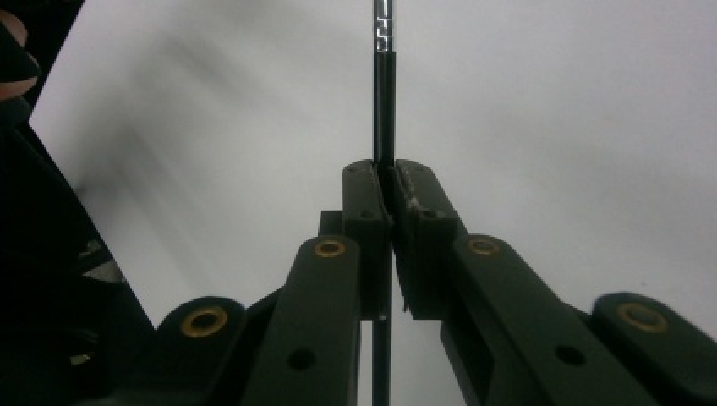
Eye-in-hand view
Range to the surface at 498,102? Answer: Approx. 6.1 in.
Range to the surface at 191,58? Answer: Approx. 10.9 in.
Range to the surface at 144,141? Answer: Approx. 11.4 in.
